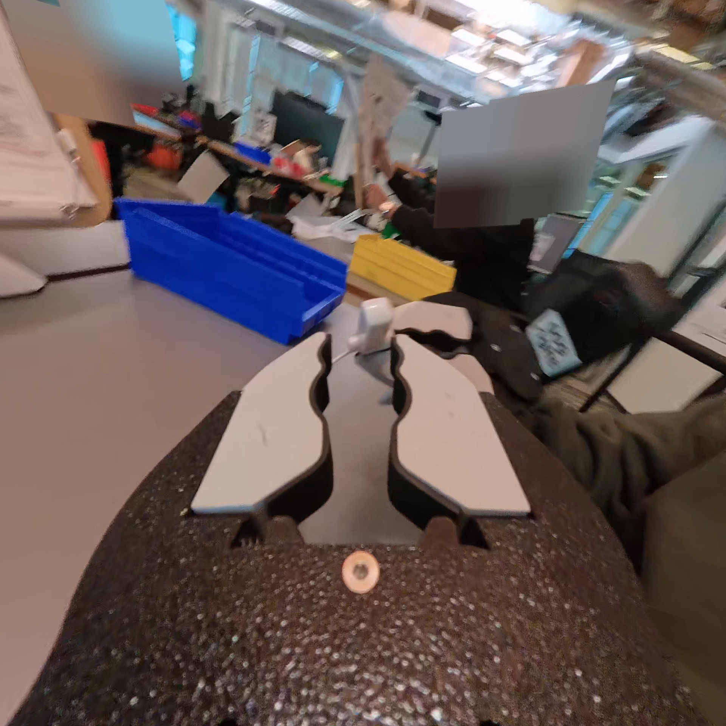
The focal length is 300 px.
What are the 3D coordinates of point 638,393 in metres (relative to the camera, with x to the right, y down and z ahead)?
(2.696, 0.298, 2.981)

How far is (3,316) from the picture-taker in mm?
305

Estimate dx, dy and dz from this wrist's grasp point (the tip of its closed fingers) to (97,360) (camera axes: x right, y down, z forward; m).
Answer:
(-0.262, 0.009, 0.158)

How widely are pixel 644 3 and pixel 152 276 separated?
450.3cm

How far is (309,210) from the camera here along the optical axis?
4086 mm

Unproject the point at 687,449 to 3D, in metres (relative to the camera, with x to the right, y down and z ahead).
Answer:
(0.328, 0.087, 0.307)

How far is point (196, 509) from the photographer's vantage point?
0.062m

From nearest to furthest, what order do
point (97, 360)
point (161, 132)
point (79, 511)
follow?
point (79, 511), point (97, 360), point (161, 132)

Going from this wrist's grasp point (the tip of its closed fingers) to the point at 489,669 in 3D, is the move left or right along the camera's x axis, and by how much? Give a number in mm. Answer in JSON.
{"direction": "right", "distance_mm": 17}

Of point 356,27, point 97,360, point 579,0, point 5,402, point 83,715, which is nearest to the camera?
point 83,715

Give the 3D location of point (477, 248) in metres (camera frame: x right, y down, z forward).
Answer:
(0.397, -0.398, 1.056)

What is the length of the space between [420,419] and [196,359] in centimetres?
34.4

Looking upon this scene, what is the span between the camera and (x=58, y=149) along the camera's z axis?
0.319 metres

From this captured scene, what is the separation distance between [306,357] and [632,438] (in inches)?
16.17

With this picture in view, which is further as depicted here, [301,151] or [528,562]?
[301,151]

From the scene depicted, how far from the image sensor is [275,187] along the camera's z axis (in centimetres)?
446.5

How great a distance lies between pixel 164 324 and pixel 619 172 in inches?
243.68

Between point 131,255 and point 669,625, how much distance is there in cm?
69.4

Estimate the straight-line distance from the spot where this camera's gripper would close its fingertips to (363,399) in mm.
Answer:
273

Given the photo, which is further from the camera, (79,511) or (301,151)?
(301,151)

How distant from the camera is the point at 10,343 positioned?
28.2cm

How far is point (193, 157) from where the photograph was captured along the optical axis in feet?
10.672

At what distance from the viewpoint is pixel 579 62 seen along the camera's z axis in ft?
9.482

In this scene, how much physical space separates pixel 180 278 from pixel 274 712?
0.503 meters

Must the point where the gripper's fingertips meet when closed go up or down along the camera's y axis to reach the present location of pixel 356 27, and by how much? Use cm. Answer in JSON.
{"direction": "up", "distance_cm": 509.0}

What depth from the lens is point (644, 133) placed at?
3.776m
